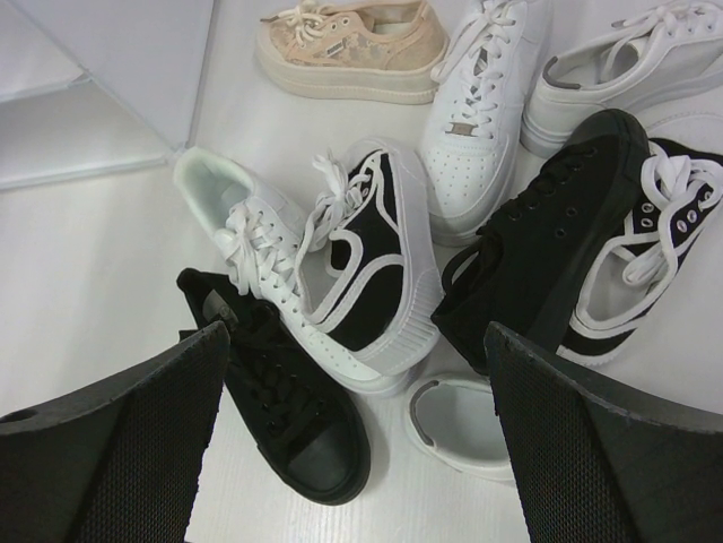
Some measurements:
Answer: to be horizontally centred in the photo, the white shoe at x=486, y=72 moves left.
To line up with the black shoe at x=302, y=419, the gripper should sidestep left.
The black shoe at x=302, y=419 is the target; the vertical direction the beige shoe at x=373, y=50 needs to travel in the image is down.
